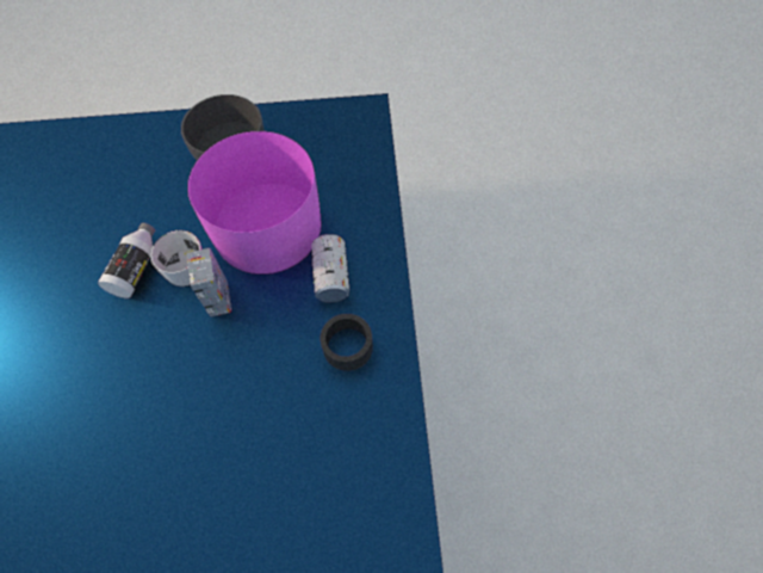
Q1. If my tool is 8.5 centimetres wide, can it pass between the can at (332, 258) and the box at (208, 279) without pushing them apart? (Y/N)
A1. Y

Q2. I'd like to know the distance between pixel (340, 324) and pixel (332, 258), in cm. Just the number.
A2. 13.0

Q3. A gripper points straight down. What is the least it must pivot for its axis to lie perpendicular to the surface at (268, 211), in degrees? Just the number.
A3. 0

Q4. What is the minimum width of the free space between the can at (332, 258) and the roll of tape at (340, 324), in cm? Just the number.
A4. 5.0

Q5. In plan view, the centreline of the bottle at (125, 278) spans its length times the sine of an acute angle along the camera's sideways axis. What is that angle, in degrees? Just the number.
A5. 18

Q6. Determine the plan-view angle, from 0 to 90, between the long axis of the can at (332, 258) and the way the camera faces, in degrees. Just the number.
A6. 4

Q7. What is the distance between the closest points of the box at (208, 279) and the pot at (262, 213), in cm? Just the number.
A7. 3.0

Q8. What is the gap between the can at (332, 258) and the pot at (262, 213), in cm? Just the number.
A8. 0.8

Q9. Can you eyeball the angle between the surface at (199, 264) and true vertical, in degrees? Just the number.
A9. 90

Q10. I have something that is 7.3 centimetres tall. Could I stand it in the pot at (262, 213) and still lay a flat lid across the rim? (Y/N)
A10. Y

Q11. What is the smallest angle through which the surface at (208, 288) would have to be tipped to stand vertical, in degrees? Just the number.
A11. 1

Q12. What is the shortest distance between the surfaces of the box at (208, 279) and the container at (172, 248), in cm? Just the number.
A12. 1.8

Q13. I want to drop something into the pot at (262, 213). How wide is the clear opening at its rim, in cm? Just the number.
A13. 23.7

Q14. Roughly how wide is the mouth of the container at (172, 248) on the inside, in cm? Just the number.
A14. 9.4

